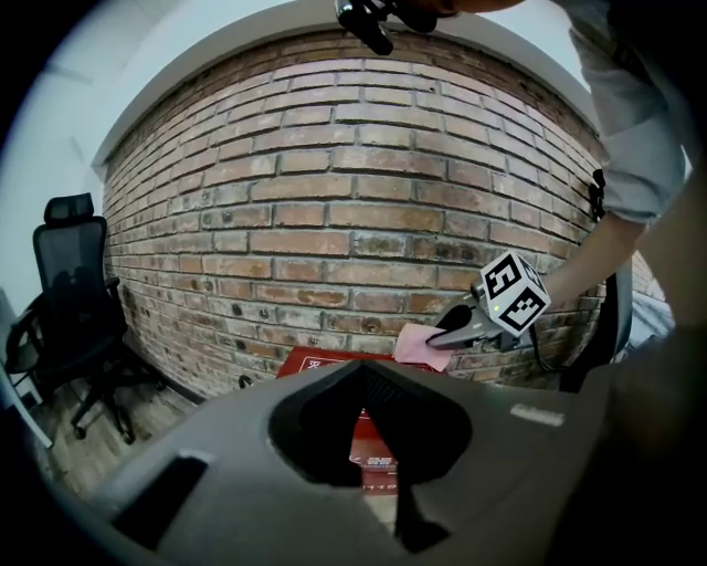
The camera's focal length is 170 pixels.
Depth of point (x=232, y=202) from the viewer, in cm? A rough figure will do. The camera is 33 cm from point (x=232, y=202).
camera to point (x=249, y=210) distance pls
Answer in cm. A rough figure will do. Its depth is about 33 cm.
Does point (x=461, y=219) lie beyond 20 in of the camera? No.
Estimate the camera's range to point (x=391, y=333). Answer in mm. Point (x=391, y=333) sits about 377 mm away.
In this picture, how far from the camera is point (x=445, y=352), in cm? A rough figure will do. Its depth is about 27 cm.
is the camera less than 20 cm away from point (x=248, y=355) No.
